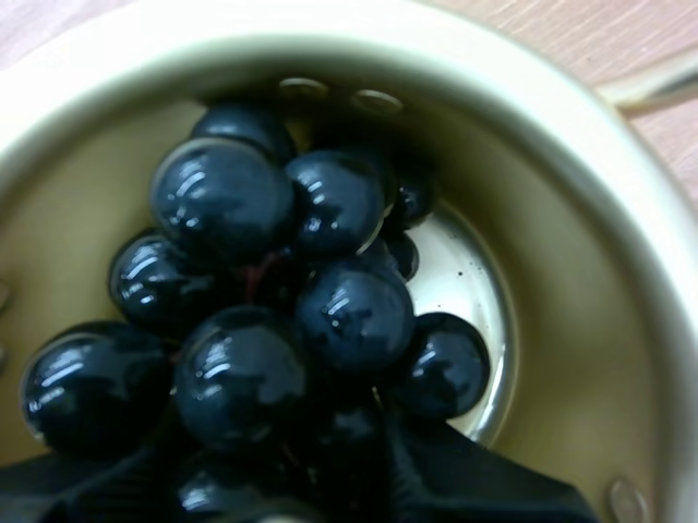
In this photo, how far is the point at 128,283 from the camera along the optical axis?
8.2cm

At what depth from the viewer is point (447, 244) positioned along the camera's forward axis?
13.7cm

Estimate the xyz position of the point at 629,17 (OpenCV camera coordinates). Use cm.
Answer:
(8.4, -7.5, 12.6)

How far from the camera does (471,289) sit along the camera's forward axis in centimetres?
13.9

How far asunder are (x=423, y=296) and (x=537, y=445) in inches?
2.15

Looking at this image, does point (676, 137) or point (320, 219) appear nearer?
point (320, 219)

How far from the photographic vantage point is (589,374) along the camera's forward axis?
98 mm

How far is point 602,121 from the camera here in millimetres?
67

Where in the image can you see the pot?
(622, 241)

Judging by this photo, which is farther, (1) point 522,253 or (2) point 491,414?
(2) point 491,414

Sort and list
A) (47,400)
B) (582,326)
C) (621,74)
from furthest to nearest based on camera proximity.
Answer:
(621,74), (582,326), (47,400)

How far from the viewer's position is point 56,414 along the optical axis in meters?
0.07

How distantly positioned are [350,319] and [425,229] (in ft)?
0.23

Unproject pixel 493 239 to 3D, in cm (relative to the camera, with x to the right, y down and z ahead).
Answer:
(4.1, -0.8, 12.3)

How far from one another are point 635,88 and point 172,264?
0.14 m

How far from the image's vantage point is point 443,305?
141 millimetres

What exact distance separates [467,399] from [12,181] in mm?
95

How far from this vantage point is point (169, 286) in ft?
0.27
